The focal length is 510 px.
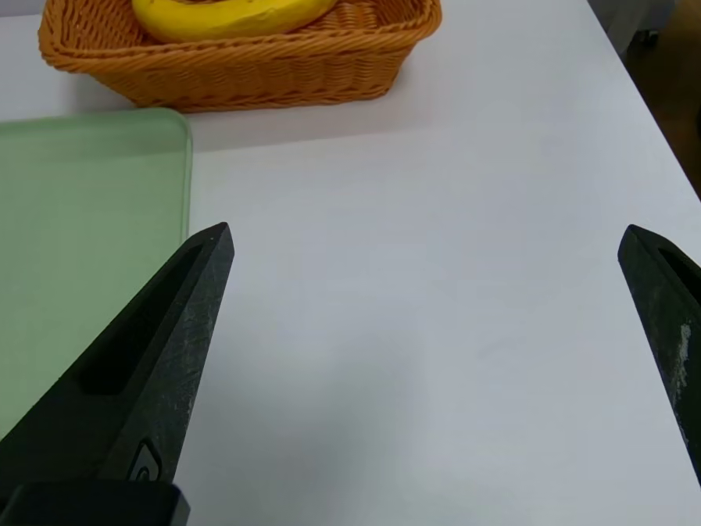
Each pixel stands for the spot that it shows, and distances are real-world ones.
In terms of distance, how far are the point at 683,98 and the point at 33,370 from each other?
1.744 m

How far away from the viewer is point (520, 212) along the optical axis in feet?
1.269

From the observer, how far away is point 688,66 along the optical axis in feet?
4.996

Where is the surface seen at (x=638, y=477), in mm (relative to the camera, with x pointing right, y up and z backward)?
(172, -128, -291)

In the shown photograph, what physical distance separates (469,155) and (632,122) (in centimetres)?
15.4

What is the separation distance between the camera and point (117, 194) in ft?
1.329

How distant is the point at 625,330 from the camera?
33.6 centimetres

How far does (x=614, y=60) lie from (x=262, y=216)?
366mm

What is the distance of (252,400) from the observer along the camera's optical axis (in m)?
0.324

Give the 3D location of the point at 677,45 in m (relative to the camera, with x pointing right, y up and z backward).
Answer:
(1.059, 0.705, -1.572)

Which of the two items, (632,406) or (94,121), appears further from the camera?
(94,121)

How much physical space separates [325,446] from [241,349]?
0.279 ft

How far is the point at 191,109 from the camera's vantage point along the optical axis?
445 mm

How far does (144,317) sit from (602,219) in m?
0.374

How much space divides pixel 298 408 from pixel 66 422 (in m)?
0.260

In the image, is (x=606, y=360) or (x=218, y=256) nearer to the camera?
(x=218, y=256)

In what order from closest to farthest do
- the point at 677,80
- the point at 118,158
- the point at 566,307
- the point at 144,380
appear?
the point at 144,380
the point at 566,307
the point at 118,158
the point at 677,80

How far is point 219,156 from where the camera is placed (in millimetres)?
425

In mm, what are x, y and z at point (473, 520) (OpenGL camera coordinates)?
(71, -147, -285)

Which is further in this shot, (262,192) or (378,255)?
(262,192)

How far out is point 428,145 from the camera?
423mm

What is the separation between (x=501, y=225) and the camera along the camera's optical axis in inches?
15.03

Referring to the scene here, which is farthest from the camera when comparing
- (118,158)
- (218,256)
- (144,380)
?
(118,158)
